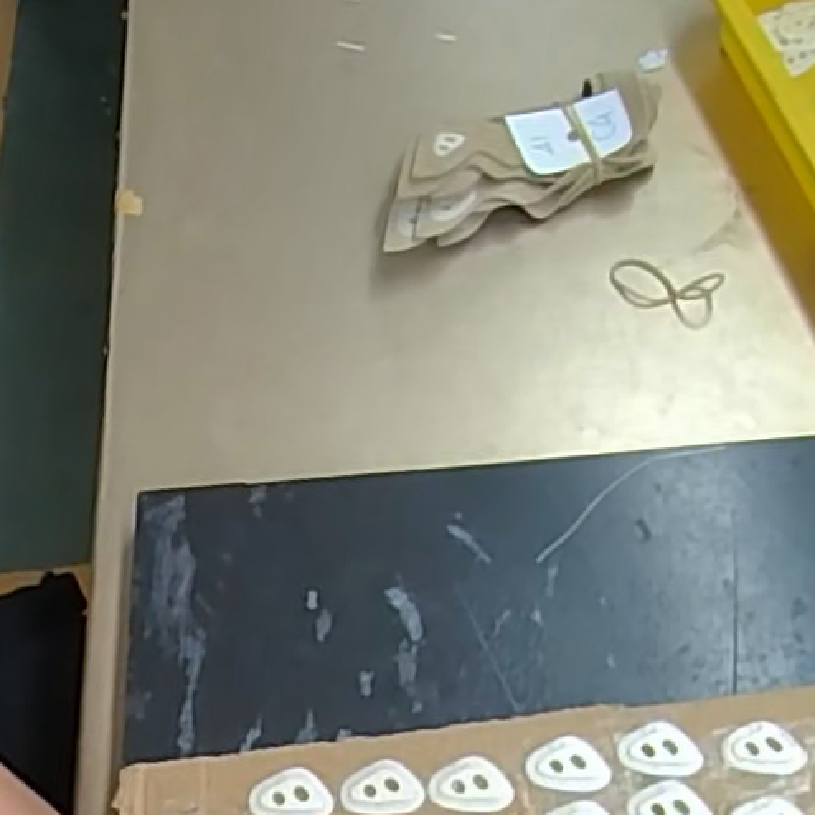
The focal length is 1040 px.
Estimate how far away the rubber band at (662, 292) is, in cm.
46.2
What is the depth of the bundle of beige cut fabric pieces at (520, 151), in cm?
47.8
